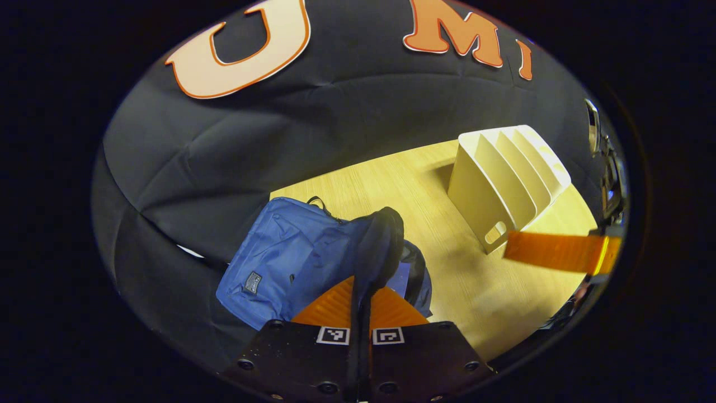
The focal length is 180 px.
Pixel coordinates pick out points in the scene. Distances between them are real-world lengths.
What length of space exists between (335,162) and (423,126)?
0.31m

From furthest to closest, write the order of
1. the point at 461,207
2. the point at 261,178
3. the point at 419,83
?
the point at 261,178
the point at 461,207
the point at 419,83

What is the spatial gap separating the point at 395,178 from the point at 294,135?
12.93 inches

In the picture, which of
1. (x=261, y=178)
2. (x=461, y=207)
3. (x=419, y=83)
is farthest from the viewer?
(x=261, y=178)

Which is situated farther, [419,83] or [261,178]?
[261,178]

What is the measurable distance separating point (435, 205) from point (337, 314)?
17.39 inches

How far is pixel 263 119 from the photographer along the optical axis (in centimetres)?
32.3

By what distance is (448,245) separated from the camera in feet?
1.25

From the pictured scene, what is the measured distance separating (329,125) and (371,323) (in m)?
0.45

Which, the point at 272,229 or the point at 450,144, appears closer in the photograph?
the point at 272,229

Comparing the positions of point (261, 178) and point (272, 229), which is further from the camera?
point (261, 178)

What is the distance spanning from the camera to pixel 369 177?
1.839ft

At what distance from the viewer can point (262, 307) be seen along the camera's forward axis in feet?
0.79

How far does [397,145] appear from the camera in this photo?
0.55 m

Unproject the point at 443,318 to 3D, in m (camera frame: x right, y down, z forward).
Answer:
(0.184, 0.270, 0.277)

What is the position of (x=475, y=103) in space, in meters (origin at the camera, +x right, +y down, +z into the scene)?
(0.387, -0.385, 0.396)

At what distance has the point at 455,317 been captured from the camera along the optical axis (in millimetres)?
271

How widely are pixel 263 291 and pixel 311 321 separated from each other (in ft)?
0.84

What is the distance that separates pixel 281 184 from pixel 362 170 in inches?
11.08

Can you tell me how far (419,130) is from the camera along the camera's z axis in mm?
497

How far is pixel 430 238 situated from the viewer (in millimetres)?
403

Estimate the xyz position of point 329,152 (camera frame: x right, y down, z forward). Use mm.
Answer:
(-83, -180, 499)

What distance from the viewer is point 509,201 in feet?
1.11
